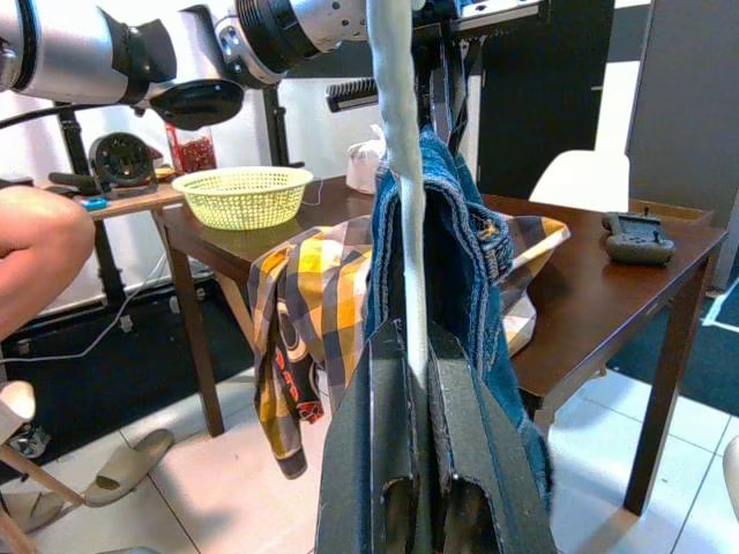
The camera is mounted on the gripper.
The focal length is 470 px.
| estimated depth of the yellow basket near (244, 194) | 86.5 cm |
| the yellow basket near (244, 194) to the spot at pixel (335, 309) straight line | 37.6 cm |
| farther item, the spot at pixel (72, 83) vs the spot at pixel (420, 312) | The spot at pixel (72, 83) |
| the spot at pixel (200, 31) / the spot at pixel (72, 83) distance | 8.5 cm |
